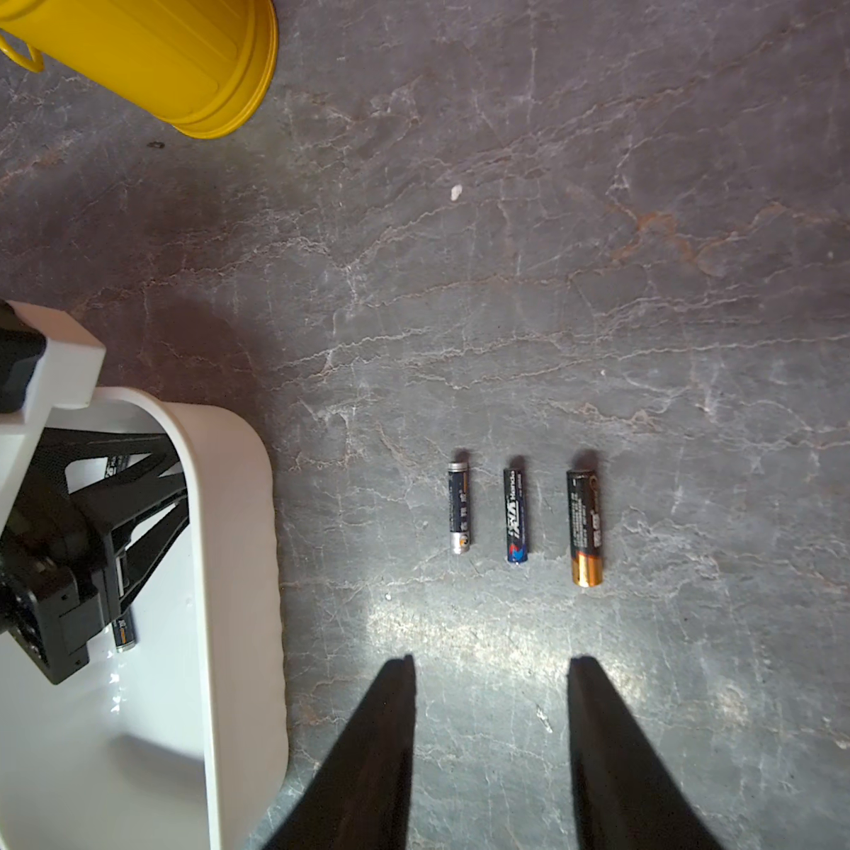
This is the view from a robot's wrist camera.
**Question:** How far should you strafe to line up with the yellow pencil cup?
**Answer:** To be in line with the yellow pencil cup, the fingertips should slide 5.8 inches to the left.

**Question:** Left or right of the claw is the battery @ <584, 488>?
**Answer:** In the photo, the battery @ <584, 488> is found to the right of the gripper.

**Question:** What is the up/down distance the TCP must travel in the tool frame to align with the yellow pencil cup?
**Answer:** Measured in the wrist cam image, the yellow pencil cup's vertical distance from the end effector's aim line is 5.1 inches up.

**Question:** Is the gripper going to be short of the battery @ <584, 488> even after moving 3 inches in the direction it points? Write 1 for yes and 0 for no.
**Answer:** 1

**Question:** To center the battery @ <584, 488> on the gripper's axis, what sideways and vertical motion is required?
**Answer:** To center the battery @ <584, 488> on the tool axis, the gripper moves 1.7 inches to the right and 1.4 inches down.

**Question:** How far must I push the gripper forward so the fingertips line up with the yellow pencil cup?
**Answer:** Moving straight along its axis, the tool tip reaches the level of the yellow pencil cup after 8.4 inches.

